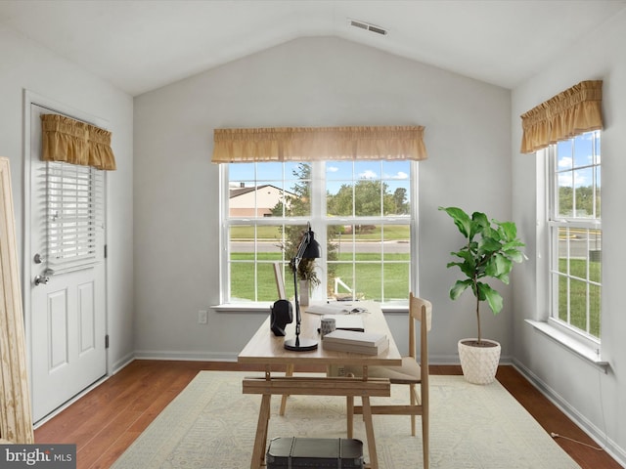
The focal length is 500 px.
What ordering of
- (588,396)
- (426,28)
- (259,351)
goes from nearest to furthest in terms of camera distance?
(259,351)
(588,396)
(426,28)

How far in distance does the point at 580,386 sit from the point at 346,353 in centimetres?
197

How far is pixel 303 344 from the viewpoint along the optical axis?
258 centimetres

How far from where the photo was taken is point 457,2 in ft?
11.1

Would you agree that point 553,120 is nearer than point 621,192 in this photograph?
No

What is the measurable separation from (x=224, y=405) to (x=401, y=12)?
327 cm

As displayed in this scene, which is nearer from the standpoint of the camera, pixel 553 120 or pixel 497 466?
pixel 497 466

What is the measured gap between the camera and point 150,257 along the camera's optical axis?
5.01m

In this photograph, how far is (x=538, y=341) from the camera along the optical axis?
13.8 feet

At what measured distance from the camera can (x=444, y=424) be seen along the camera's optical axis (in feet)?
11.3

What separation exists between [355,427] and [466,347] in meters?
1.39

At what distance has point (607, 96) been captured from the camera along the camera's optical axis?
3.14 meters

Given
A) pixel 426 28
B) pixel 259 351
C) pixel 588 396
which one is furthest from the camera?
pixel 426 28

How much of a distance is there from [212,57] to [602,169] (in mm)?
3359

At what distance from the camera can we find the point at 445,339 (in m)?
4.86

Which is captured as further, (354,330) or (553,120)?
(553,120)

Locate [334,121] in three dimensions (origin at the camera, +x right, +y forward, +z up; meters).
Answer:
(0.20, 4.85, 1.09)

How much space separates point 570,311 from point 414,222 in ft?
5.26

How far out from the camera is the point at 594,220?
344 centimetres

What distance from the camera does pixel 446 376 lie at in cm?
445

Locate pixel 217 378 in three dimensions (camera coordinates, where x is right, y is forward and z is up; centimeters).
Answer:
(-83, 438, -126)

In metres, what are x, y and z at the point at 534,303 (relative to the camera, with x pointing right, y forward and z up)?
(1.90, 4.30, -0.59)

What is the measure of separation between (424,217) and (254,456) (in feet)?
9.68
